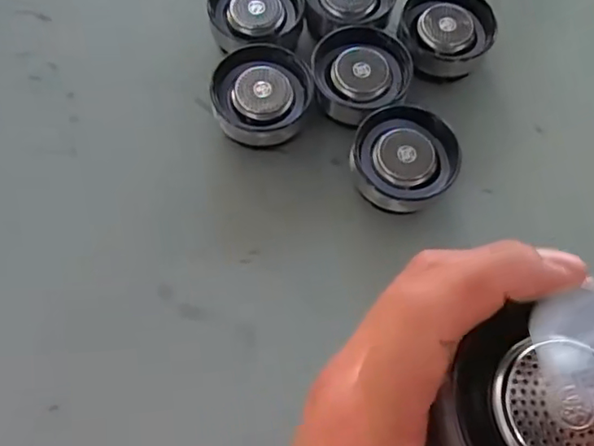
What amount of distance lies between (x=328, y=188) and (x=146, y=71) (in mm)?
165

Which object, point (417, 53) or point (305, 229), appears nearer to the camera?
point (305, 229)

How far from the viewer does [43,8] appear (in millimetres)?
442

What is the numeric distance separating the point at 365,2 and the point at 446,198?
157mm

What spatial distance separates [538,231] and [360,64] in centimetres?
16.2

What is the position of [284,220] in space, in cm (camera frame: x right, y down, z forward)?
(-0.8, -0.1, 37.3)

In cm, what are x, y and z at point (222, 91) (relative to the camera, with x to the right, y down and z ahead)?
(-5.0, -8.8, 38.5)

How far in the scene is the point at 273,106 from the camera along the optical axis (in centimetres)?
39.1

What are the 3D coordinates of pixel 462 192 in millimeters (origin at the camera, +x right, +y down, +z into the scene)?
(113, -21, 394)

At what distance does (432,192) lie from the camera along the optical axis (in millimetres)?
372

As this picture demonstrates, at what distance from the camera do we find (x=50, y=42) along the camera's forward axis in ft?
1.417

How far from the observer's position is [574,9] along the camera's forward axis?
445 mm

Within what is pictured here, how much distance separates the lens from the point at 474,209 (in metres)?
0.387

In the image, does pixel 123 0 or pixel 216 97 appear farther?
pixel 123 0

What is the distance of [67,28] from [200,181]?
16.6cm

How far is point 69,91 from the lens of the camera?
1.377 feet

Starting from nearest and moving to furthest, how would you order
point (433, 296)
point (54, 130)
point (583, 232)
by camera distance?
point (433, 296), point (583, 232), point (54, 130)

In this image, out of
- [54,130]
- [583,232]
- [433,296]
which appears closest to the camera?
[433,296]

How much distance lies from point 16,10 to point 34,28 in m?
0.025

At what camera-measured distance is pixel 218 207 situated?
38.2cm

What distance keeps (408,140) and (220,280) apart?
0.151 metres

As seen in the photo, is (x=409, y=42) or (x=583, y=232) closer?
(x=583, y=232)

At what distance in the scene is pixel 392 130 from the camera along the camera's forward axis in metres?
0.376
